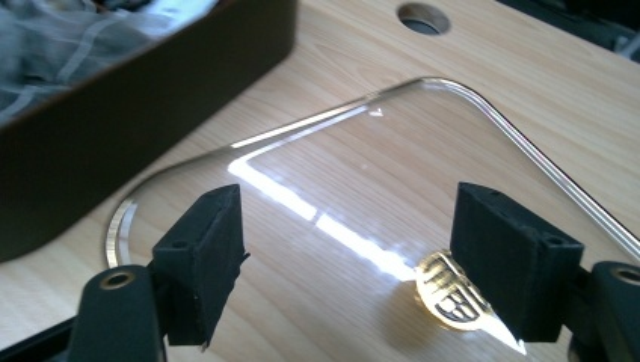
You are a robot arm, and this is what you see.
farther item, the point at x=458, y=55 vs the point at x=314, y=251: The point at x=458, y=55
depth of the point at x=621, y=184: 216 millimeters
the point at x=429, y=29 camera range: 289 millimeters
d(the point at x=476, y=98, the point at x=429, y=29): 90 millimeters
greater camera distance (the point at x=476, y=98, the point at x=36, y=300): The point at x=476, y=98
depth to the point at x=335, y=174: 191 millimeters
